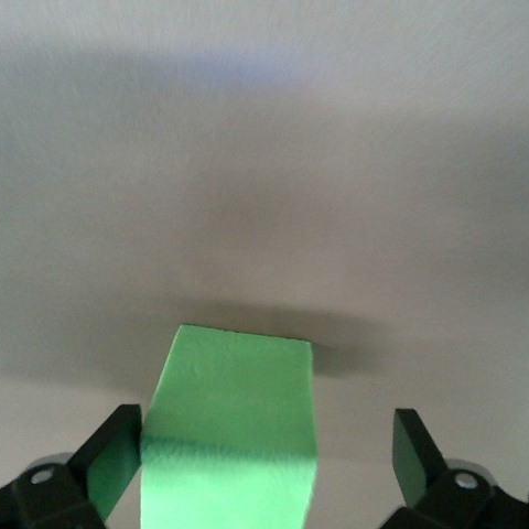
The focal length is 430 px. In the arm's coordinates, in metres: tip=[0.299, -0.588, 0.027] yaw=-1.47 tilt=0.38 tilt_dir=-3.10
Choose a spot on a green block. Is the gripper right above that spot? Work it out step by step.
Green block: pixel (233, 430)
Spot straight below the gripper: (268, 430)
Gap right in the image ≈ -0.010 m
Gap up in the image ≈ 0.021 m
Image right, in the arm's axes = (cos(yaw), sin(yaw)) = (cos(-1.47), sin(-1.47)) = (0.101, -0.995)
Image up, in the arm's axes = (-sin(yaw), cos(yaw)) = (0.995, 0.101)
Move = gap right × image right + gap up × image up = -0.010 × (0.101, -0.995) + 0.021 × (0.995, 0.101) = (0.020, 0.012) m
Goal = tip + move = (0.299, -0.588) + (0.020, 0.012) = (0.319, -0.576) m
Distance to move = √(0.020² + 0.012²) = 0.023 m
Lined up (within 0.02 m)? 0.023 ≥ 0.02, so no
